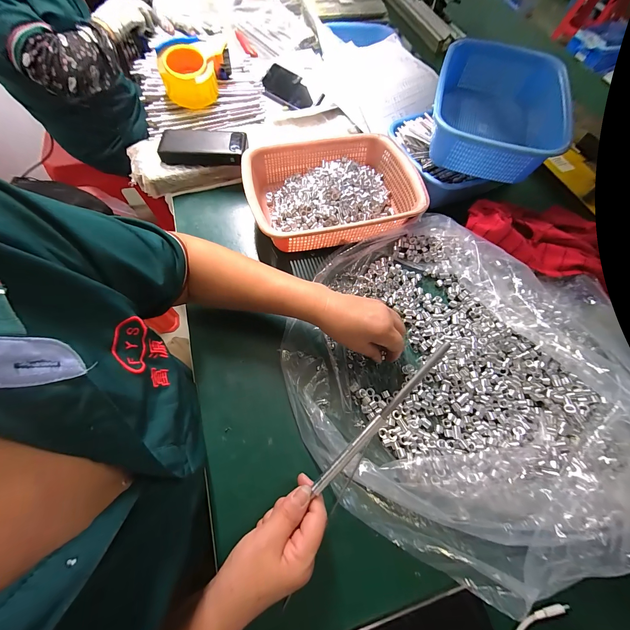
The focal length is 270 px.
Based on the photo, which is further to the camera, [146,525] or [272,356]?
[272,356]

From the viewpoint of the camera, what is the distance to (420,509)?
0.998 ft

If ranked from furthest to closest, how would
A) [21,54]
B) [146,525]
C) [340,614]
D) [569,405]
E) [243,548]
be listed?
[21,54] → [569,405] → [340,614] → [243,548] → [146,525]

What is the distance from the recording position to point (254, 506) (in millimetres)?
322

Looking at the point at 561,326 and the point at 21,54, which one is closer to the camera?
the point at 561,326

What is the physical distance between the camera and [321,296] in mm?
342

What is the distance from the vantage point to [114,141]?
80.6cm

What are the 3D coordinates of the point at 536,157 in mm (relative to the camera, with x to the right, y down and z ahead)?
(331, -235, 402)

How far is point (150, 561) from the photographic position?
0.626 feet

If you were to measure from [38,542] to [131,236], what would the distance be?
23.3 cm

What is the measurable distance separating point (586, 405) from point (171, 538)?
1.649ft

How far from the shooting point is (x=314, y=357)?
39.5 cm

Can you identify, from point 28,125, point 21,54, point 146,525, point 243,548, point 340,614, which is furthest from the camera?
point 28,125

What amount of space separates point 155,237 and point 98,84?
0.692 m

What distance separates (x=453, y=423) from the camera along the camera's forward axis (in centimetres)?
36.2

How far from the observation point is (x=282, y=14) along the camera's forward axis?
2.542 ft

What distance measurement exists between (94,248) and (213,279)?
137 millimetres

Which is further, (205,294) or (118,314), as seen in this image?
(205,294)

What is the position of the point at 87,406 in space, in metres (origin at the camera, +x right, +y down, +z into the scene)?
(-0.131, 0.053, 0.155)

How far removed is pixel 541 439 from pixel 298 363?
325 millimetres

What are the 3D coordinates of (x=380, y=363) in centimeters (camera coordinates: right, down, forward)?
(9.8, 7.3, 40.0)

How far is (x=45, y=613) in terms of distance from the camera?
0.123 meters

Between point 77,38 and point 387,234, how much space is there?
0.829 metres
